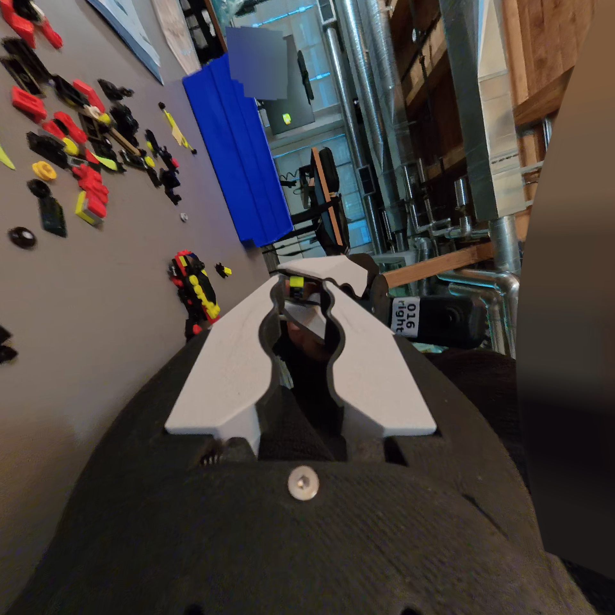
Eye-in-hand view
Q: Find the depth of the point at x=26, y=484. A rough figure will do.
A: Approx. 8 cm.
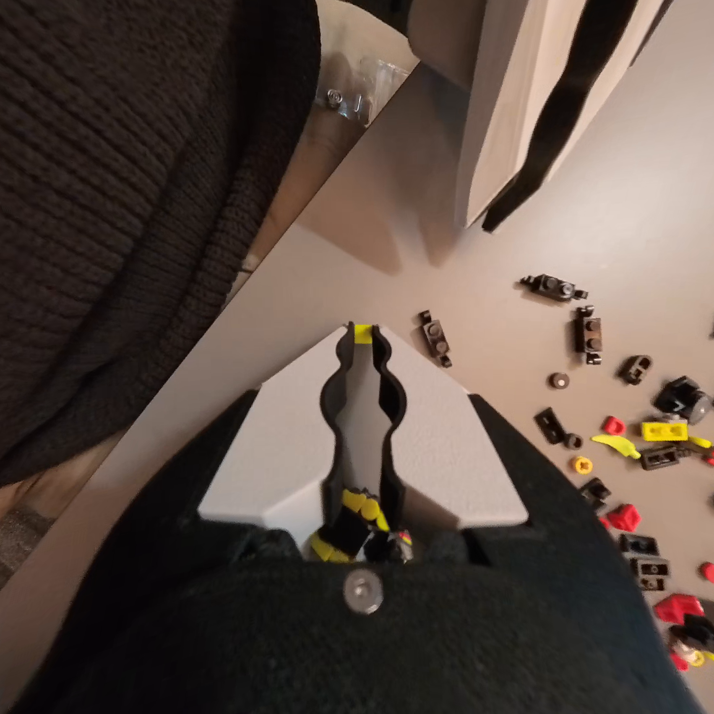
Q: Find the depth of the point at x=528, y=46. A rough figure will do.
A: Approx. 9 cm.
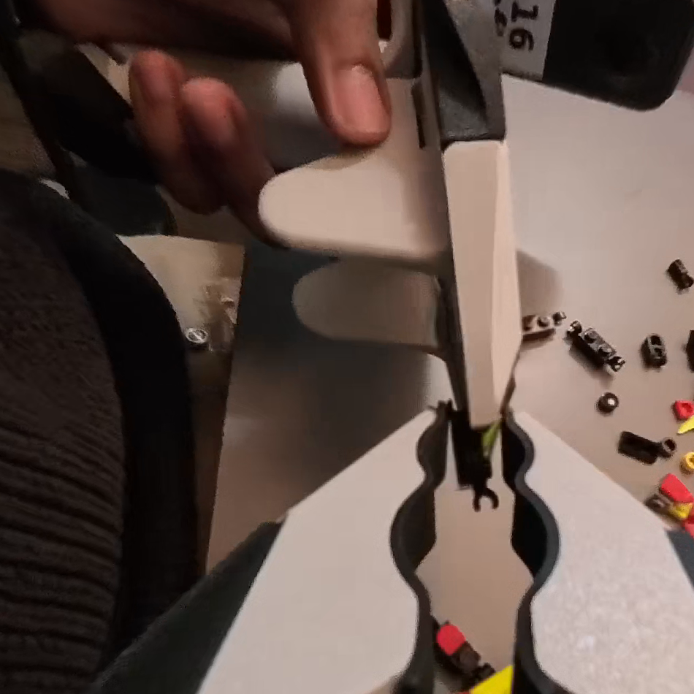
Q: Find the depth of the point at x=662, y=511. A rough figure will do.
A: Approx. 20 cm.
